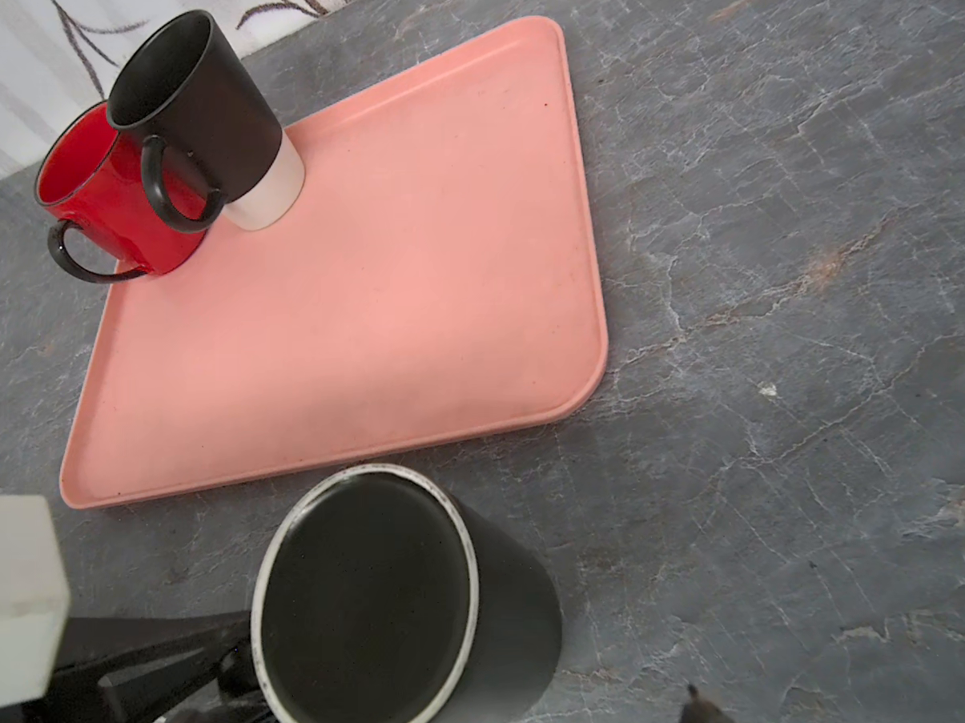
1. Turning the picture 90 degrees clockwise into portrait, which half would hold the black mug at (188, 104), the top or bottom?
top
2. Tapping the black mug on its right edge sends it which way, away from the centre or toward the centre of the image?
away from the centre
